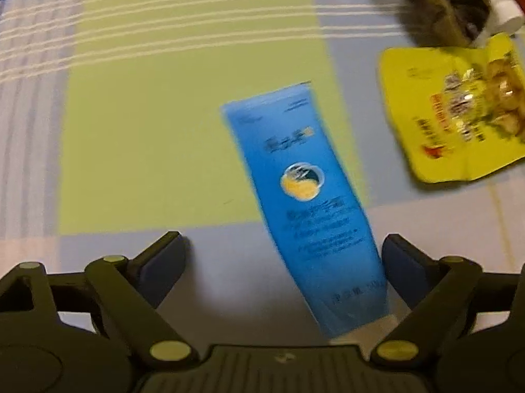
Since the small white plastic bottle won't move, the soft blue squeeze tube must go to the right in the image to meet it.
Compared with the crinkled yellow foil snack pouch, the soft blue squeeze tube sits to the left in the photo.
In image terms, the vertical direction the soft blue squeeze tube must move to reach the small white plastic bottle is up.
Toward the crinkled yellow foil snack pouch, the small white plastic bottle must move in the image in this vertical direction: down.
